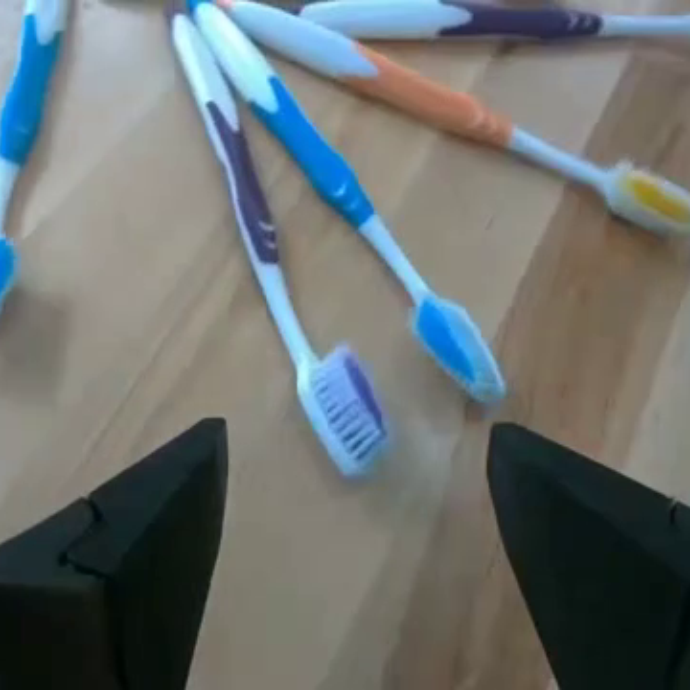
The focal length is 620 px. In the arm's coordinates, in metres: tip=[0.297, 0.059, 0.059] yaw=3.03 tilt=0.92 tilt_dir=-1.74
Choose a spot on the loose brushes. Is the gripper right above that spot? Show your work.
Loose brushes: at (353, 439)
Going straight down, the gripper lands at: (328, 538)
Error right in the picture ~ 0.006 m
Error up in the picture ~ 0.021 m
Picture right, in the arm's axes = (cos(yaw), sin(yaw)) = (cos(3.03), sin(3.03)) = (-0.994, 0.111)
Picture up, in the arm's axes = (-sin(yaw), cos(yaw)) = (-0.111, -0.994)
Move = error right * picture right + error up * picture up = 0.006 * (-0.994, 0.111) + 0.021 * (-0.111, -0.994) = (-0.008, -0.020) m
New position = tip + move = (0.297, 0.059) + (-0.008, -0.020) = (0.289, 0.039) m
Length of the move = sqrt((-0.008)**2 + (-0.020)**2) = 0.022 m
Lined up (within 0.02 m)? 0.022 >= 0.02, so no
